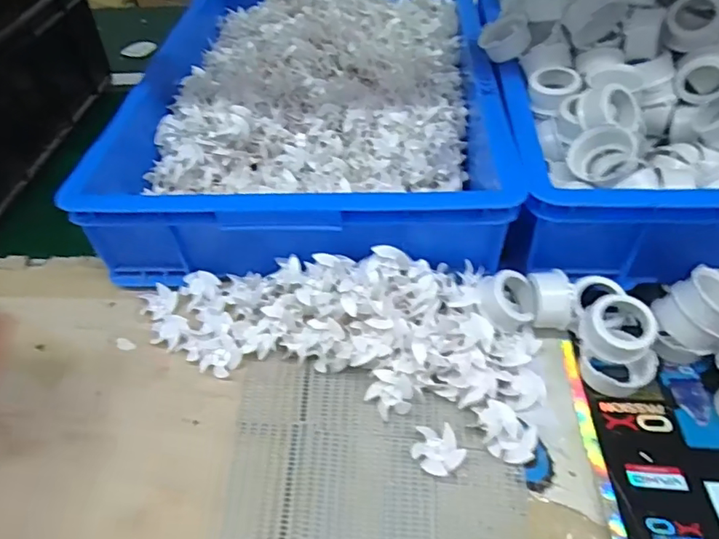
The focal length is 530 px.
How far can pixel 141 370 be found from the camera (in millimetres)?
484

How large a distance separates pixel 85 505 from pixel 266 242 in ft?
0.864

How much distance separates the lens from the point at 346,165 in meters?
0.613

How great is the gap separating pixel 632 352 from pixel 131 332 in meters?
0.453

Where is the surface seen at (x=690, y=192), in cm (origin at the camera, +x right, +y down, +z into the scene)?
(27.0, -6.4, 45.3)

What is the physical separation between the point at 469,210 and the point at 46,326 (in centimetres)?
42.7

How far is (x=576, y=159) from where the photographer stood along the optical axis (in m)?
0.497

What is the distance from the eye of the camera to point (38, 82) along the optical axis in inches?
26.82

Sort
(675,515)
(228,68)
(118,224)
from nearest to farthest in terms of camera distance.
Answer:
(675,515) < (118,224) < (228,68)

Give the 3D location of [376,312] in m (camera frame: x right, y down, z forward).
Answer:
(0.013, 0.036, 0.450)

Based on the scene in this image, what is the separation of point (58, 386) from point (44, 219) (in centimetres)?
33.9

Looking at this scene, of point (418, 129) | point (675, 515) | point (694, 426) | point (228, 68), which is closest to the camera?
point (675, 515)

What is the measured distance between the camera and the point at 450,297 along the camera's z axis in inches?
18.82

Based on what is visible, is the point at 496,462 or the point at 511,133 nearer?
the point at 496,462

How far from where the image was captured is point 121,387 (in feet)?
1.555

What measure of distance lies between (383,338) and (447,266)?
0.332 ft

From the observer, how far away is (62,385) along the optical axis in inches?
18.60

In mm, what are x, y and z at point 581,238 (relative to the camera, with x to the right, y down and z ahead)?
(223, -32, 554)

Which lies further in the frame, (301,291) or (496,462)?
(301,291)

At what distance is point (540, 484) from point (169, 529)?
0.906 feet

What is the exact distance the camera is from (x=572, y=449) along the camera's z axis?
1.402 feet

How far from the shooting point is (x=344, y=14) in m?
0.720

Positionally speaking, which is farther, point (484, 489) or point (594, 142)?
point (594, 142)
